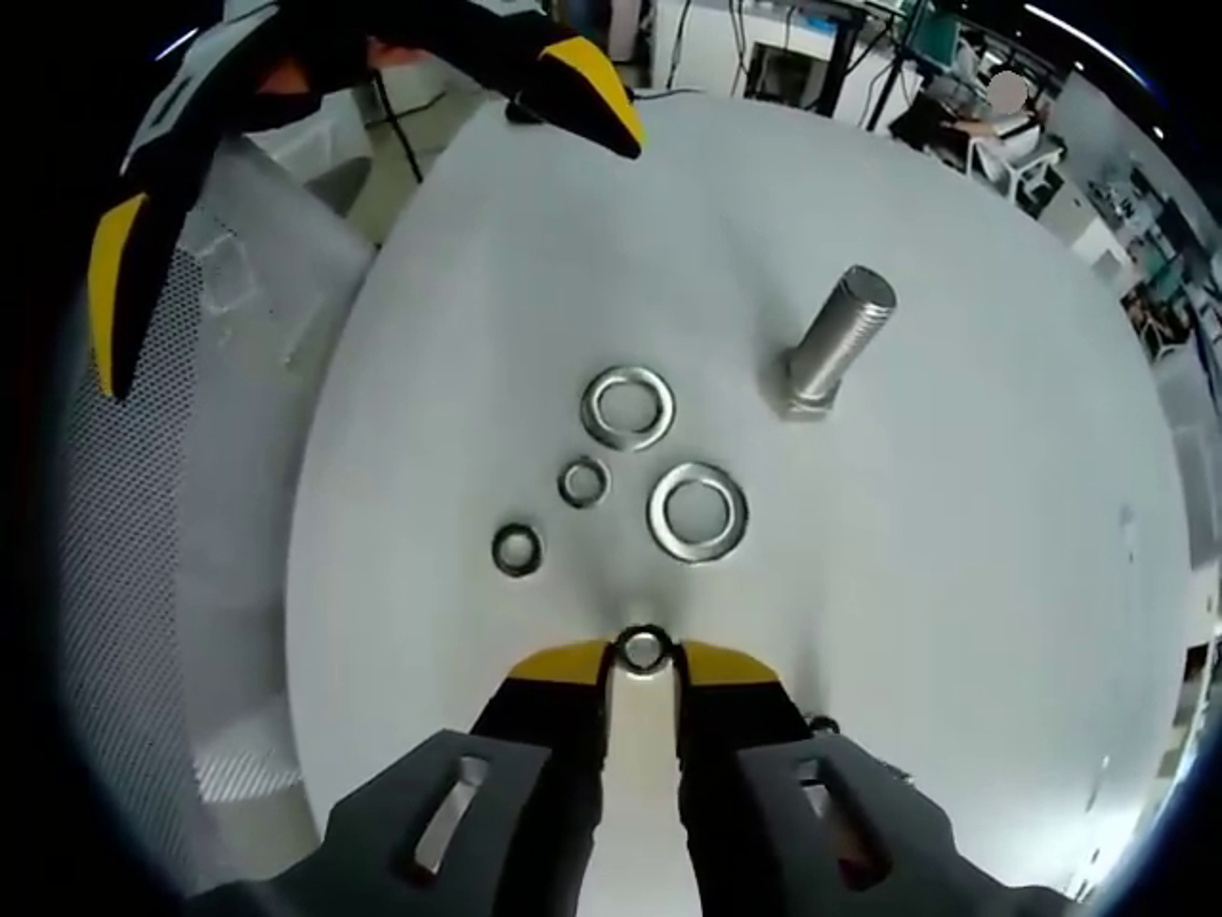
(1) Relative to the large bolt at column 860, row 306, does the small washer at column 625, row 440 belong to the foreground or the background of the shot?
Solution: the background
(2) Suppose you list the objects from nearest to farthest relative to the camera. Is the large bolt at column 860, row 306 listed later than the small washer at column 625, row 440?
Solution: no
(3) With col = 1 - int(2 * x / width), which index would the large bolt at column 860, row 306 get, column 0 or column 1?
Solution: column 0
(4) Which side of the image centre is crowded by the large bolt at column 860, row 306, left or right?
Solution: right
